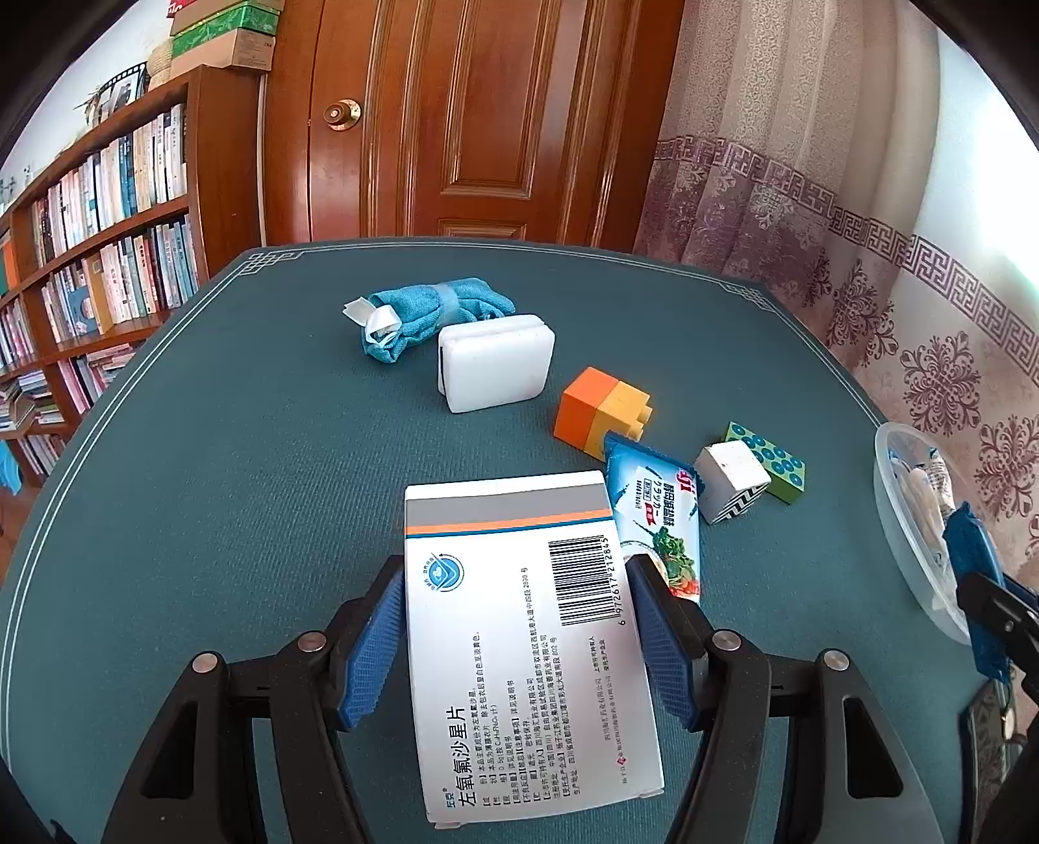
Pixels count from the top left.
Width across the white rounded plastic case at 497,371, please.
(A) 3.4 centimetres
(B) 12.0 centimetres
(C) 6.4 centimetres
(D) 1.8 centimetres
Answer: C
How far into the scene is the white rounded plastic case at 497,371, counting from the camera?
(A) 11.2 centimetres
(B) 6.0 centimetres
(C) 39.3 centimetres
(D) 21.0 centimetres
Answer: D
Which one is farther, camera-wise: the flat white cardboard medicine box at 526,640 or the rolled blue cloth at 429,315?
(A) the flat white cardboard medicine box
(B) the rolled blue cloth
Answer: B
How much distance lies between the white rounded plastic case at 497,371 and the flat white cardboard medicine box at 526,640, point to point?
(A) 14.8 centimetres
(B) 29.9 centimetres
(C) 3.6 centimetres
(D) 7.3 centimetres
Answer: A
